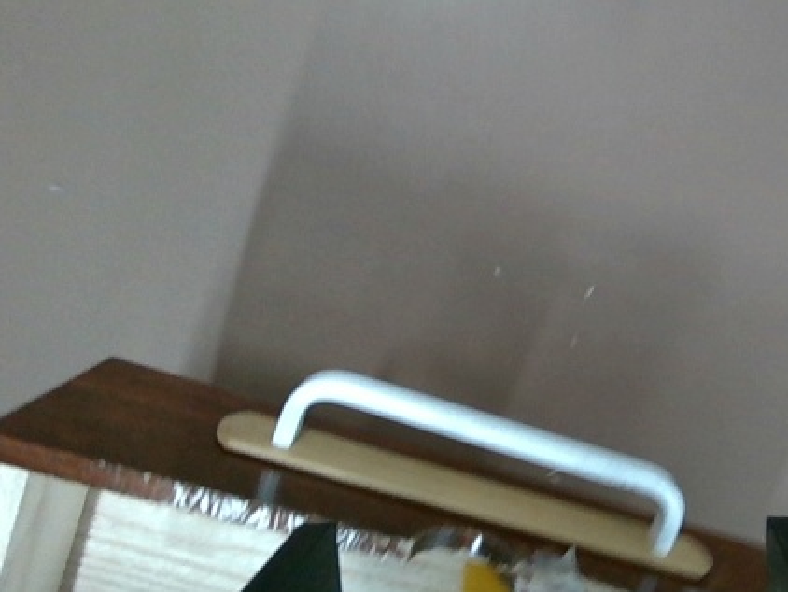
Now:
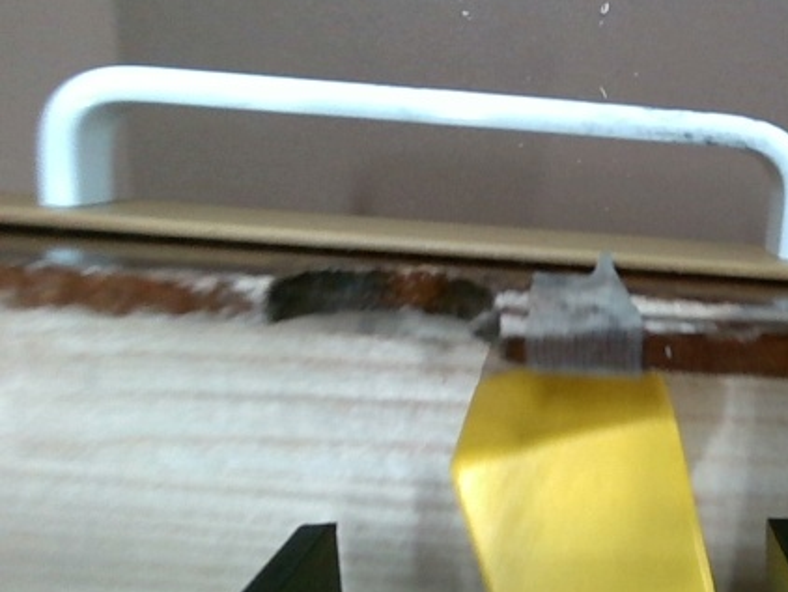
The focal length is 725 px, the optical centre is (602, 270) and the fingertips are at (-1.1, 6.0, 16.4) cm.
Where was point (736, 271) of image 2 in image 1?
[630, 558]
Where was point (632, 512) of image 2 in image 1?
out of view
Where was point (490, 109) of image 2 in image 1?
[528, 447]
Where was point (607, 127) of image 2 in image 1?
[585, 472]
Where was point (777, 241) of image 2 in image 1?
[654, 542]
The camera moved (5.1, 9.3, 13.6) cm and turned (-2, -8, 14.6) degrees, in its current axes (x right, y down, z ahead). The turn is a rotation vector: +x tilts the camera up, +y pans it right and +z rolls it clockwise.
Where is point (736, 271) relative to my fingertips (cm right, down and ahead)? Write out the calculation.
In image 1: (630, 558)
Lens distortion: small
Corrected for the turn = (630, 558) rotated by (2, 8, -14.6) degrees = (800, 506)
Parallax in y = 506 - 271 = 235 px
Pixels from centre = 506 - 270 = 236 px
Depth = (focal length * move down - pixels from centre * move ahead) / parallax = (725 * 9.3 - 236 * 13.6) / 235 = (6742.5 - 3209.6) / 235 = 3532.9 / 235 = 15.0 cm
Right of the camera = (x - centre x) * depth / focal length = (736 - 602) * 15.0 / 725 = 2.8 cm
Down from the camera = (y - centre y) * depth / focal length = (271 - 270) * 15.0 / 725 = 0.0 cm
From the fingertips = (right, down, depth) - fingertips = (2.8, 0.0, 15.0) - (-1.1, 6.0, 16.4) = (3.9, -6.0, -1.4) cm
Between the fingers? no
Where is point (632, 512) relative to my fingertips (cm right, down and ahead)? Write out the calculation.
In image 1: out of view, so can't triangulate
Estimated depth: about 14.7 cm
Right of the camera = (x - centre x) * depth / focal length = (632 - 602) * 14.7 / 725 = 0.6 cm
Down from the camera = (y - centre y) * depth / focal length = (512 - 270) * 14.7 / 725 = 4.9 cm
From the fingertips = (right, down, depth) - fingertips = (0.6, 4.9, 14.7) - (-1.1, 6.0, 16.4) = (1.7, -1.1, -1.7) cm
Between the fingers? maybe
